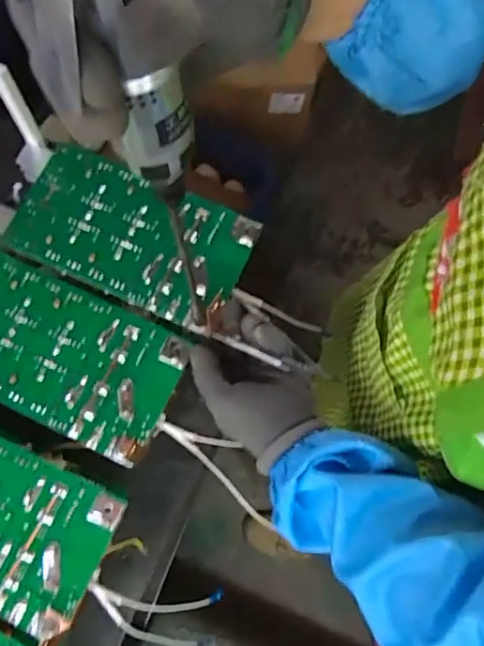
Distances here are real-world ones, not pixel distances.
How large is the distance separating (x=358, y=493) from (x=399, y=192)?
4.437ft

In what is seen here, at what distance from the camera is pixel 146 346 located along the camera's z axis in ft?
1.598

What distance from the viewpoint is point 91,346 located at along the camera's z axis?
48.6 cm

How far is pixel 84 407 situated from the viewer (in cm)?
46.6

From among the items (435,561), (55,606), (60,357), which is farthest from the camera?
(60,357)

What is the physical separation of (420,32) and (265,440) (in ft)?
0.947

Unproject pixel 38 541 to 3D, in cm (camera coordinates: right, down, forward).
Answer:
(-17.1, 18.4, 42.8)

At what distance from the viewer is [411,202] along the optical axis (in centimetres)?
159.4

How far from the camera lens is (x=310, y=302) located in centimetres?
160.7

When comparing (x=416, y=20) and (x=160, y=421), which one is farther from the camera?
(x=160, y=421)

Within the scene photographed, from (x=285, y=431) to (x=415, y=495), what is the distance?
110 millimetres

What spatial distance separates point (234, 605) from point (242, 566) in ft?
0.293

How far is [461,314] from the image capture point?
0.835ft

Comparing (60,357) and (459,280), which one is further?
(60,357)

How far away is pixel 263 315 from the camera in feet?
1.702

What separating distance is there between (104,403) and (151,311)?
0.313 ft

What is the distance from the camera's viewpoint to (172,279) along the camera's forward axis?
0.513m

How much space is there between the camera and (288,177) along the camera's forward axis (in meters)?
1.493

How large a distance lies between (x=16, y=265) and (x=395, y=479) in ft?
1.272

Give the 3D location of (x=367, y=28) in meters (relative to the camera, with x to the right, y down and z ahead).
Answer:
(0.063, -0.149, 0.292)

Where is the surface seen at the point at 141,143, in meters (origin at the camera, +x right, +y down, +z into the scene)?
(-0.046, -0.080, 0.247)

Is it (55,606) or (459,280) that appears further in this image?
(55,606)

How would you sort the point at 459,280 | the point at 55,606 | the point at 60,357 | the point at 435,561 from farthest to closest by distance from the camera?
1. the point at 60,357
2. the point at 55,606
3. the point at 435,561
4. the point at 459,280
